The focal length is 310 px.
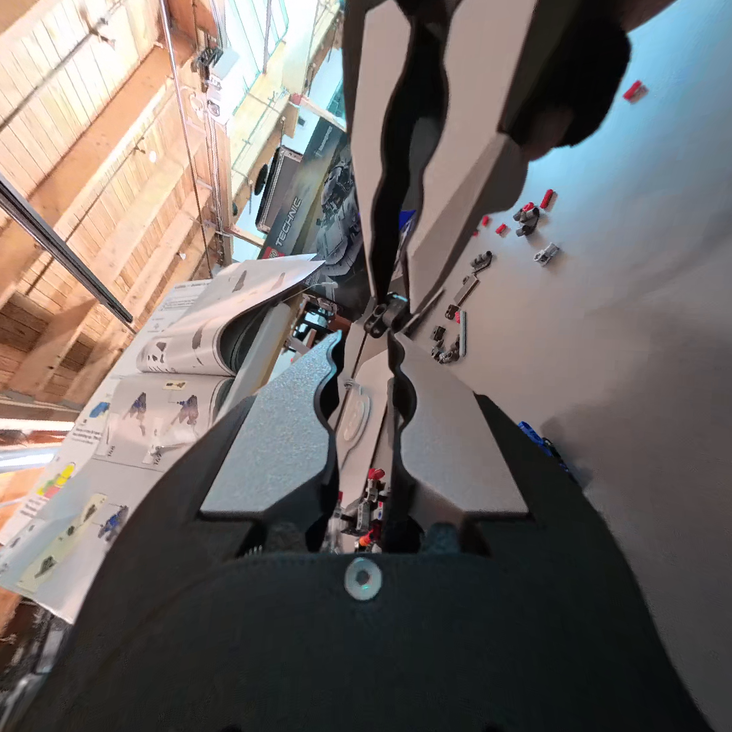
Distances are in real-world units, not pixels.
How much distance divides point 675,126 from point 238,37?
245.43 inches

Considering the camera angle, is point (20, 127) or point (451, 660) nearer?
point (451, 660)

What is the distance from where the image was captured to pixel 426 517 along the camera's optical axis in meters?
0.07

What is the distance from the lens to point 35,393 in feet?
11.76

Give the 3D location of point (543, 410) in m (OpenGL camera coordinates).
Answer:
(0.105, -0.026, -0.182)

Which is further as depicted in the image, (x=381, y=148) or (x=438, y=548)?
(x=381, y=148)

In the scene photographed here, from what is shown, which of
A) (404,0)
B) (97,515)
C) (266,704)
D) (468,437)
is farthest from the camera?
(97,515)

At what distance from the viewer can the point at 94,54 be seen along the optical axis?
2.93 meters

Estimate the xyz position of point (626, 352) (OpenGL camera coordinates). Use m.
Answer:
(0.129, 0.007, -0.152)

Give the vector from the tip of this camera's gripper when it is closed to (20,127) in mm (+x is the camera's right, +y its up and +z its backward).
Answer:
(-2906, 1984, -2427)

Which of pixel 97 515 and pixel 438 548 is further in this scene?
pixel 97 515

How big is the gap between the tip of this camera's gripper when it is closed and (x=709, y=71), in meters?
0.24

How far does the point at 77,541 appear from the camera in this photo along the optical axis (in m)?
0.32

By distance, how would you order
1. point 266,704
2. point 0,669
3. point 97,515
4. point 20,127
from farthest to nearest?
point 0,669, point 20,127, point 97,515, point 266,704

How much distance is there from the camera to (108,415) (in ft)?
1.34

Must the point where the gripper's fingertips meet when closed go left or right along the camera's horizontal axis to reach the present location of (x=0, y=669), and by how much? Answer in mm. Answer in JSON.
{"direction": "left", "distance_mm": 5379}

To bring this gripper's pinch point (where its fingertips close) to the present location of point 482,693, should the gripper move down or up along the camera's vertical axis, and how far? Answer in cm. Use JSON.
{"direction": "down", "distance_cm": 5.7}

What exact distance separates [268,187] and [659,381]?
1.09 meters

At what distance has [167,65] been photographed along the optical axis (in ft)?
11.74

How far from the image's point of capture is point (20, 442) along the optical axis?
328.0 cm

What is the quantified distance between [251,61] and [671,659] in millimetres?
7032

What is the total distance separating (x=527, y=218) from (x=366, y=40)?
0.657 ft

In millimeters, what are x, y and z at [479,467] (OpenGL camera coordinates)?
(26, -24, -72)

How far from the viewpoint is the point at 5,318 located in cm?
311.0

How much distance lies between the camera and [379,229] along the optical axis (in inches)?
5.03

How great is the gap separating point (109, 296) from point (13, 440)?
6.008 ft
